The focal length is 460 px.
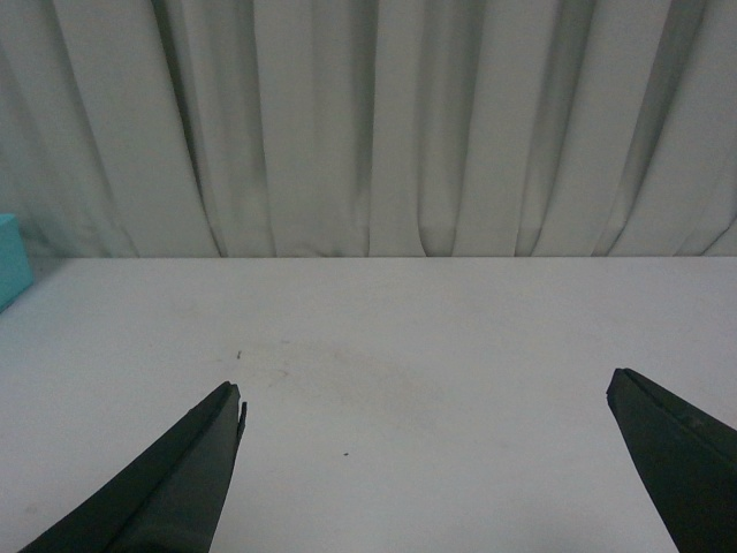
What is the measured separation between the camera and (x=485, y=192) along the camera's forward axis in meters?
0.603

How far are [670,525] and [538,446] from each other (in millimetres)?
331

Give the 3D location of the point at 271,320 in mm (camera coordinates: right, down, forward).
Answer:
(-116, 46, 543)

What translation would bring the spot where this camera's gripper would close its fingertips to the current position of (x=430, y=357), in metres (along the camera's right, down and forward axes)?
(0.057, 0.058, 0.388)

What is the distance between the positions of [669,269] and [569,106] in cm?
28.8

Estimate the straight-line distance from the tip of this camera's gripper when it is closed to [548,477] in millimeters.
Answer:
323

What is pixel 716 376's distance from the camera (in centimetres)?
46.1

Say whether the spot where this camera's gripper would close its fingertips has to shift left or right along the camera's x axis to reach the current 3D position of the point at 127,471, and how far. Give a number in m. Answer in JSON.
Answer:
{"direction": "left", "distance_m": 0.046}

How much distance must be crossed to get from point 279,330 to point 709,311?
0.529 meters

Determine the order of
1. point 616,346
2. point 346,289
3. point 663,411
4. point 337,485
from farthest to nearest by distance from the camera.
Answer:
1. point 346,289
2. point 616,346
3. point 337,485
4. point 663,411

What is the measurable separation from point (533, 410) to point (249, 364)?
0.935ft

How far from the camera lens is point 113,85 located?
1.715ft

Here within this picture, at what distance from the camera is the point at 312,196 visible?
611 mm

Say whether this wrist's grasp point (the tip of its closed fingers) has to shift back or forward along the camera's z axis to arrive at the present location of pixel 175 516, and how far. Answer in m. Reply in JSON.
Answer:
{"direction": "back", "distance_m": 0.028}

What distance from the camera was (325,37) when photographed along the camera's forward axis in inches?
20.03

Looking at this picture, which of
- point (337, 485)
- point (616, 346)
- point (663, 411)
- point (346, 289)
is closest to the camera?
point (663, 411)

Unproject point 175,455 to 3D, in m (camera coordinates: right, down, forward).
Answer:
(-0.032, 0.029, 0.075)

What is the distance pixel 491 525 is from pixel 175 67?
57.5cm

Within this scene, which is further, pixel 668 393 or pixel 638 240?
pixel 638 240

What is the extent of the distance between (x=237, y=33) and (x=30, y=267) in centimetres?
41.7

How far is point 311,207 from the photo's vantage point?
2.037 ft

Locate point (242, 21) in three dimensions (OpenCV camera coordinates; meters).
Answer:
(-0.140, -0.289, 0.504)

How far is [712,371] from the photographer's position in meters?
0.466

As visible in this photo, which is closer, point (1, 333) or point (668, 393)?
point (668, 393)

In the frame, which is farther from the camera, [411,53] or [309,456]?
[411,53]

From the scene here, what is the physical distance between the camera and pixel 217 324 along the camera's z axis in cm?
54.1

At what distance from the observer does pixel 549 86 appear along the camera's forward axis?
55.1cm
